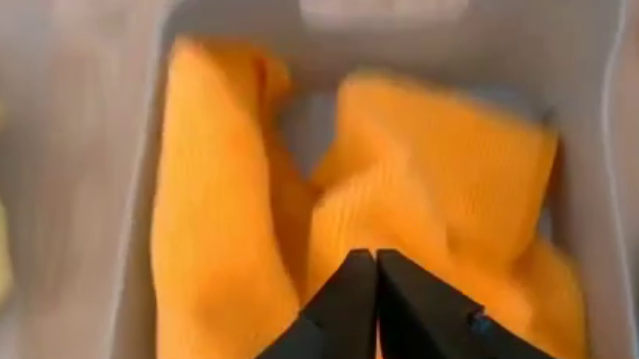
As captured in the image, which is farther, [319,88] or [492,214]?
[319,88]

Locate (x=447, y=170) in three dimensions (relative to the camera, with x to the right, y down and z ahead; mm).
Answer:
(43, -3, 169)

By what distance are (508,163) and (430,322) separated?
0.119 metres

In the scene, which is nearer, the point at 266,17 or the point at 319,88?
the point at 266,17

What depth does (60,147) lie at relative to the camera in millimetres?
259

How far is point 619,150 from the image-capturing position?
20.8 cm

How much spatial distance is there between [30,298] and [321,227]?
0.165 meters

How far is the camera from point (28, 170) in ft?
0.848

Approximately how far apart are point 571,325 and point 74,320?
0.206 metres

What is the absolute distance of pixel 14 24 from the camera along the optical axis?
293 millimetres

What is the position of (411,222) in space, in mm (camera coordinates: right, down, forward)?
(28, 13, 151)

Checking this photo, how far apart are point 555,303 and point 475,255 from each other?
0.109ft

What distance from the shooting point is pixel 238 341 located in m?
0.137

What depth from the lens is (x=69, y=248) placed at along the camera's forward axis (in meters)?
0.240

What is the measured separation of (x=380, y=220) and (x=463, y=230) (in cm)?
3.3

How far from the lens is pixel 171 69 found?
16.6cm

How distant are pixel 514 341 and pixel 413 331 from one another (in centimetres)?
1.6

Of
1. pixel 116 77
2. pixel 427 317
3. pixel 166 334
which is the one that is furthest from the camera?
pixel 116 77

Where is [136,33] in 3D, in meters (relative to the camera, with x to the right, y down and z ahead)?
(-0.097, -0.077, 0.272)

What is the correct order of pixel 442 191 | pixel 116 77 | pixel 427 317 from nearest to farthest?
1. pixel 427 317
2. pixel 442 191
3. pixel 116 77

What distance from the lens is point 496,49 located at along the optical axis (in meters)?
0.201

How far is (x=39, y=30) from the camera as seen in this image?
0.287 metres
